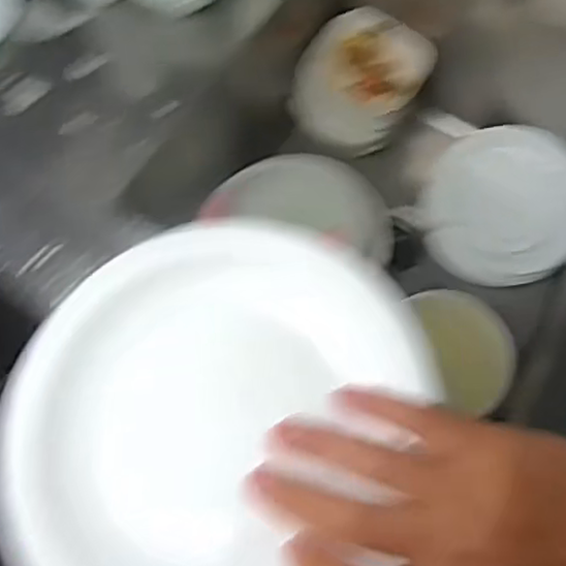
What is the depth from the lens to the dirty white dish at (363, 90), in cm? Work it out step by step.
Edges: (395, 18), (317, 142)
Actual size parallel to the image plane ≈ 21.8 cm
Size in the image = √((395 - 317)² + (142 - 18)²) = 146 px
Focal length ≈ 710 px
Distance from the camera = focal length · actual size / size in the image = 710 · 21.8 / 146 = 106.0 cm
